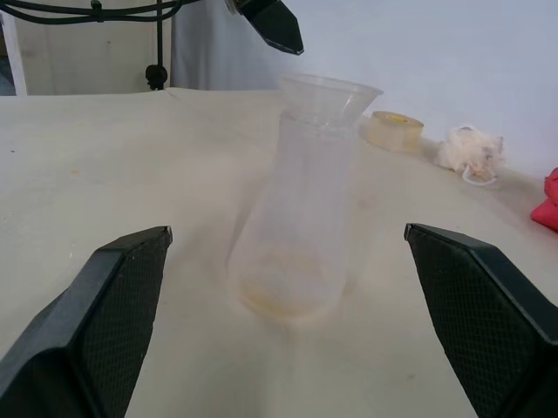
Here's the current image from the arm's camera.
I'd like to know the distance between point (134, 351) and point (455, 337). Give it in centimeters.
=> 7.0
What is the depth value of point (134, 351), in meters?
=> 0.072
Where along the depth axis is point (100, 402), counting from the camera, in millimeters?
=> 60
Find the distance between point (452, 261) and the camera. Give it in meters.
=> 0.078
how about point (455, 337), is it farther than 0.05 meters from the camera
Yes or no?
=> yes
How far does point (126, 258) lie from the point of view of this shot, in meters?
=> 0.072
